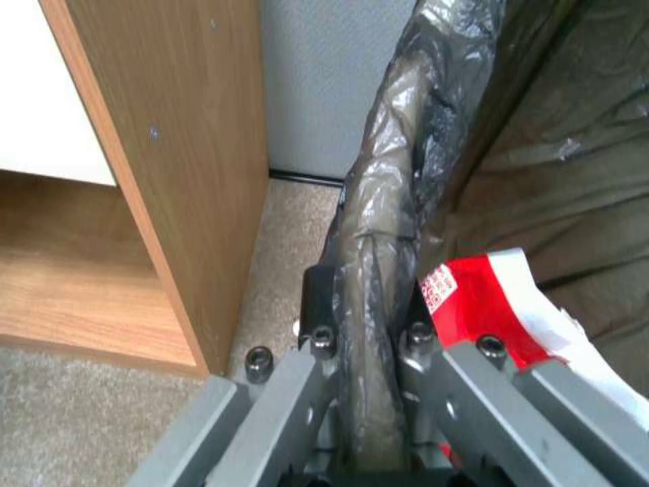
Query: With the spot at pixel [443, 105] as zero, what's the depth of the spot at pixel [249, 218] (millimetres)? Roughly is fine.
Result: 368 millimetres.
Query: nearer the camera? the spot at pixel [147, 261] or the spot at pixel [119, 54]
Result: The spot at pixel [119, 54].
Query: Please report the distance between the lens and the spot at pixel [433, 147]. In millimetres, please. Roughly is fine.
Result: 134 millimetres.
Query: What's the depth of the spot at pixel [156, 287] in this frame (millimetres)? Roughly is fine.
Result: 419 millimetres.
